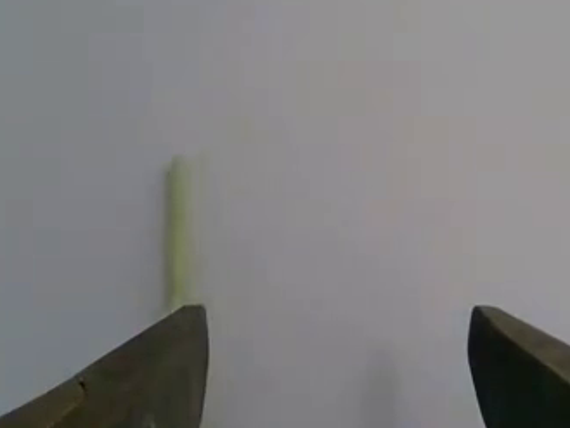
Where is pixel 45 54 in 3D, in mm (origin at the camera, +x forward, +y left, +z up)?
(179, 76, 51)

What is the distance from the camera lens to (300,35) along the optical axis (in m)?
0.17

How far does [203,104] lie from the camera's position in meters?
0.17

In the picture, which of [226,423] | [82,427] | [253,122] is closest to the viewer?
[82,427]

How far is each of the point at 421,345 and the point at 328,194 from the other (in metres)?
0.05

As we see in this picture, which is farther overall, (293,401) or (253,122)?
(253,122)

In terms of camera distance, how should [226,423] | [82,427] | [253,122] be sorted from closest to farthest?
[82,427]
[226,423]
[253,122]

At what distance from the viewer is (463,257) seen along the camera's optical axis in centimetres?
15.5

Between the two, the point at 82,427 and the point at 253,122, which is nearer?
the point at 82,427

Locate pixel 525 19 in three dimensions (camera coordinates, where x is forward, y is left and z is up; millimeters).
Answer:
(172, -74, 60)

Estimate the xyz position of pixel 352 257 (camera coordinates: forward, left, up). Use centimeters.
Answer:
(15.7, -1.9, -1.2)

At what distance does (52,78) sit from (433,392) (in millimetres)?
147

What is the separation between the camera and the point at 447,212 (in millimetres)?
158

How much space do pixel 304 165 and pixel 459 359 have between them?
0.07m

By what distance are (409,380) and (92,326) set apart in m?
0.09

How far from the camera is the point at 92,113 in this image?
0.17 m

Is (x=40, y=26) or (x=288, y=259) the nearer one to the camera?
(x=288, y=259)

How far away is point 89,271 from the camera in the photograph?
0.16 m

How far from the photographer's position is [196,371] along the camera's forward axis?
9.4cm

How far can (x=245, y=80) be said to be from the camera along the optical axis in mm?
173

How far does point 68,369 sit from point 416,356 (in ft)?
0.32

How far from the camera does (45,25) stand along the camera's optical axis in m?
0.18

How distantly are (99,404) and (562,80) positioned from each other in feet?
0.52
